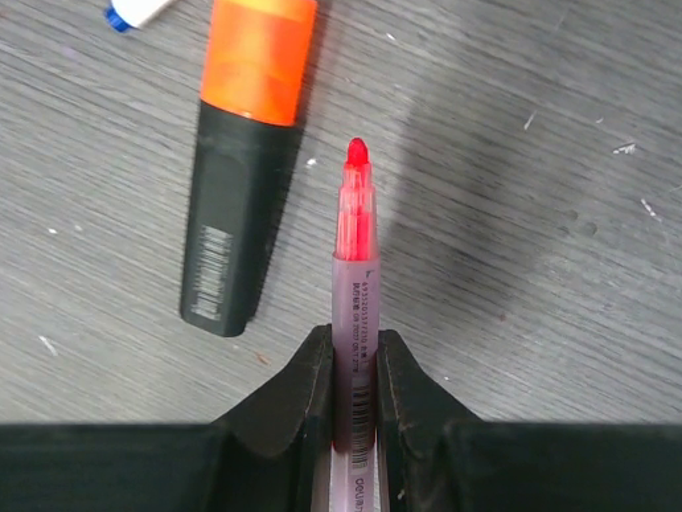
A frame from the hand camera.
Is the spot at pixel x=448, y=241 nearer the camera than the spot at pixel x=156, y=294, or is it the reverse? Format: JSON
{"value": "spot at pixel x=448, y=241"}
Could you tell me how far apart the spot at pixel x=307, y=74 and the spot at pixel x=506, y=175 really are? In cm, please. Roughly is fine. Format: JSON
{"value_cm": 6}
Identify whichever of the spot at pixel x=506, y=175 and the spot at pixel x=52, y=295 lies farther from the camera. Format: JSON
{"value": "spot at pixel x=52, y=295"}
